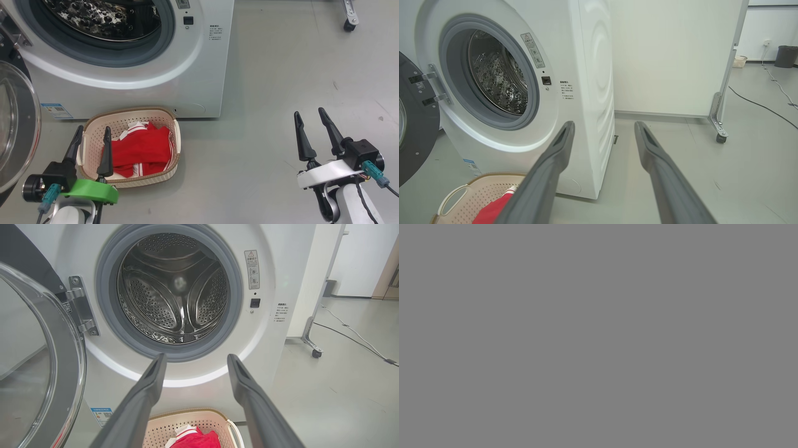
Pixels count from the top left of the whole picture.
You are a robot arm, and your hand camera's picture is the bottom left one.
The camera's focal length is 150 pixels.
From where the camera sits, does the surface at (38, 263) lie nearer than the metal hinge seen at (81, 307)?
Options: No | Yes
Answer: Yes
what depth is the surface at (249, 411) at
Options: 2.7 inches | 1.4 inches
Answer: 2.7 inches
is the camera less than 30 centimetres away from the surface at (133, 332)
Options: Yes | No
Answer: No
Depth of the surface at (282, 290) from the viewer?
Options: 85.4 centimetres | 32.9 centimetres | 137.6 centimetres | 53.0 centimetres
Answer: 32.9 centimetres
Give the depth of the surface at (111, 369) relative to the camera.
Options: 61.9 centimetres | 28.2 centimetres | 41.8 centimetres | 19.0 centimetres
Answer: 41.8 centimetres
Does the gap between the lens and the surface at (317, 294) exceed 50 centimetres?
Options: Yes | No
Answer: Yes
